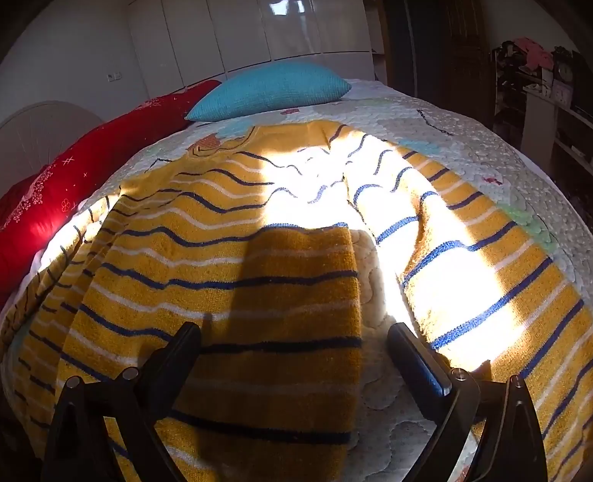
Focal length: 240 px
- lens-to-point column 393, row 301 distance: 0.112 m
- lens-to-point column 364, row 445 distance: 0.064 m
- lens-to-point column 302, row 336 distance: 0.095 m
- lens-to-point column 428, row 386 distance: 0.061 m
- lens-to-point column 372, row 64 distance: 1.562 m
- lens-to-point column 233, row 120 distance: 0.515 m
